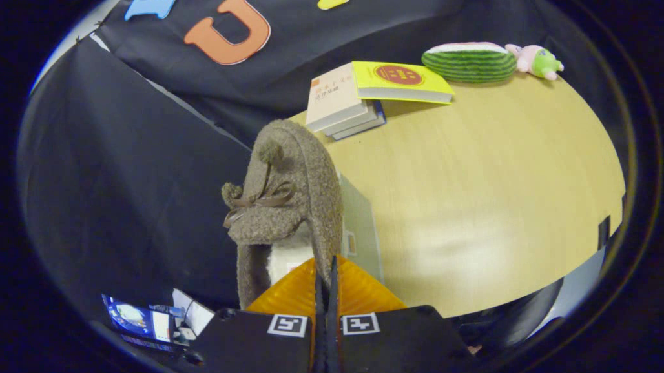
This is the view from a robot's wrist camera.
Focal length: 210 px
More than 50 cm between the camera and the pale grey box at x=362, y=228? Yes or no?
No.

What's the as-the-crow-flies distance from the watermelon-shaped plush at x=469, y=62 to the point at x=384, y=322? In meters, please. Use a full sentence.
Going straight from the watermelon-shaped plush at x=469, y=62 to the point at x=384, y=322 covers 0.628 m.

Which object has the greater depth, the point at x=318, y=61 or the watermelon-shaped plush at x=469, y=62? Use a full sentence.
Out of the point at x=318, y=61 and the watermelon-shaped plush at x=469, y=62, the one further from the camera is the point at x=318, y=61.

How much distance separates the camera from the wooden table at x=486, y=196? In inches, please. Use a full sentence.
Measured from the camera, the wooden table at x=486, y=196 is 13.0 in away.

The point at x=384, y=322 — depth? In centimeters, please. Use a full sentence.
The range from the camera to the point at x=384, y=322 is 6.5 cm.

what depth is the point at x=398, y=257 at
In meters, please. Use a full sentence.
From the viewpoint of this photo, the point at x=398, y=257 is 0.384 m away.

